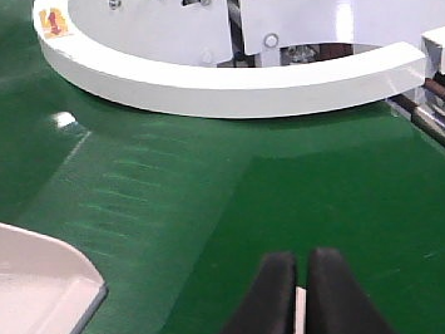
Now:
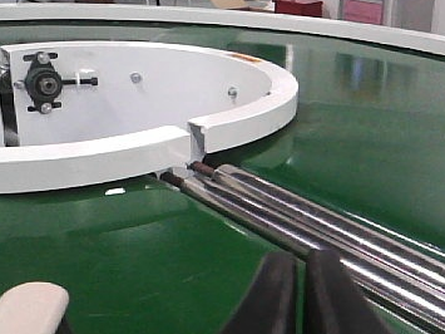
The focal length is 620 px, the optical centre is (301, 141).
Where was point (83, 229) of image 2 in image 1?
[316, 170]
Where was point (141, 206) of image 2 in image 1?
[371, 142]
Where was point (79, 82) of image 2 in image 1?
out of view
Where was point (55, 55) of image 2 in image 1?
out of view
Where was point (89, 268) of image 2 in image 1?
[325, 224]
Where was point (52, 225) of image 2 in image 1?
[285, 162]
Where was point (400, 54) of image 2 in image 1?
out of view
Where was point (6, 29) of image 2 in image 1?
out of view
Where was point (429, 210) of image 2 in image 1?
out of view
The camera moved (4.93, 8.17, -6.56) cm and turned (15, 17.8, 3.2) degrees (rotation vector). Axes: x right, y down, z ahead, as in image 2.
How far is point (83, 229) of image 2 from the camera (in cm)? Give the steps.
Match in image 1: (316, 170)
Lens distortion: small
With the camera's turn undone = (316, 170) rotated by (-15, -17.8, -3.2) degrees = (120, 350)
Parallax in y = 350 − 229 = 121 px
Pixels from centre = 350 − 141 = 209 px
Depth = (focal length × move down − pixels from centre × move ahead) / parallax = (620 × 8.17 − 209 × (-6.56)) / 121 = (5065.4 − (-1371.04)) / 121 = 6436.44 / 121 = 53.2 cm
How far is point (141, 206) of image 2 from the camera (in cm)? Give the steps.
Match in image 1: (371, 142)
Lens distortion: small
With the camera's turn undone = (371, 142) rotated by (-15, -17.8, -3.2) degrees = (179, 312)
Parallax in y = 312 − 206 = 106 px
Pixels from centre = 312 − 141 = 171 px
Depth = (focal length × move down − pixels from centre × move ahead) / parallax = (620 × 8.17 − 171 × (-6.56)) / 106 = (5065.4 − (-1121.76)) / 106 = 6187.16 / 106 = 58.4 cm
